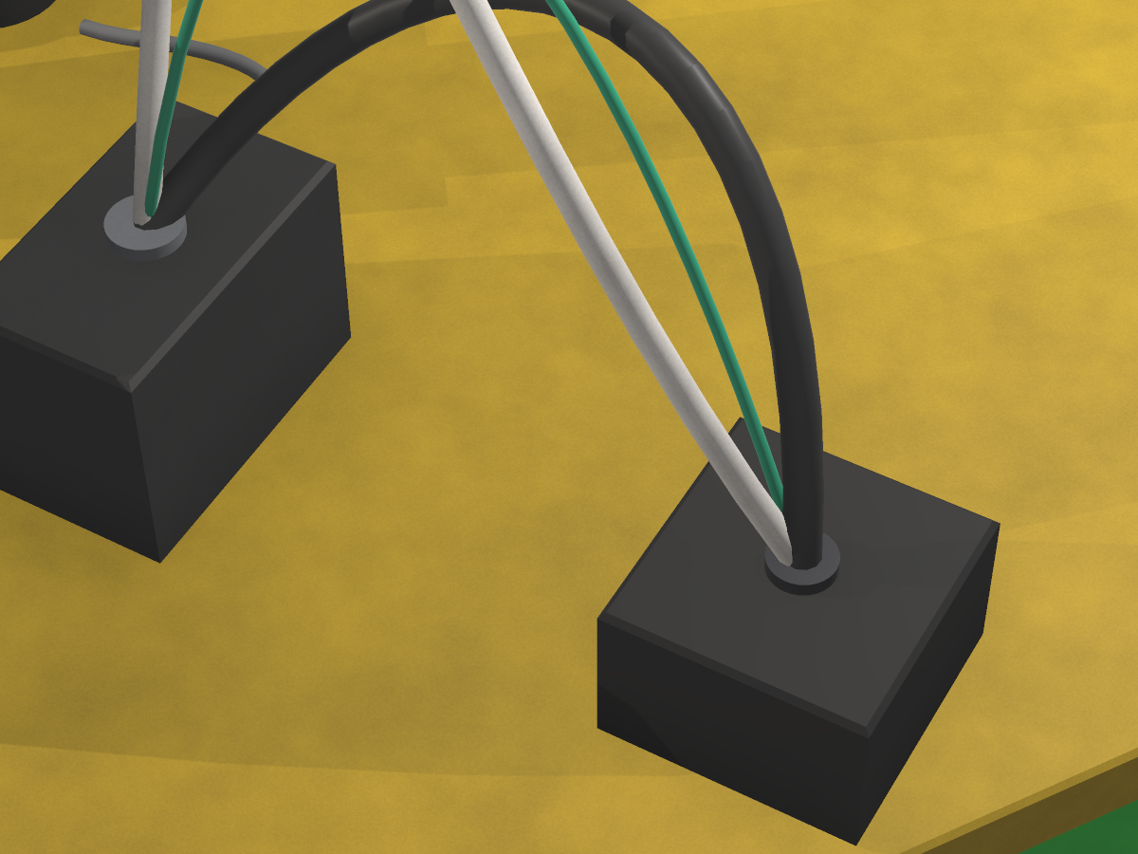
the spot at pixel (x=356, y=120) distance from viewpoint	113.1 cm
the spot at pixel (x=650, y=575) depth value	90.6 cm
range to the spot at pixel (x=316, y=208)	99.0 cm
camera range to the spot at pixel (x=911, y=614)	89.6 cm
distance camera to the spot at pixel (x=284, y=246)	98.0 cm
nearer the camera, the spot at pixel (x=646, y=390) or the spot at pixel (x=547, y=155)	the spot at pixel (x=547, y=155)
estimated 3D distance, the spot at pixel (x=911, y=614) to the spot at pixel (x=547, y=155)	18.7 cm
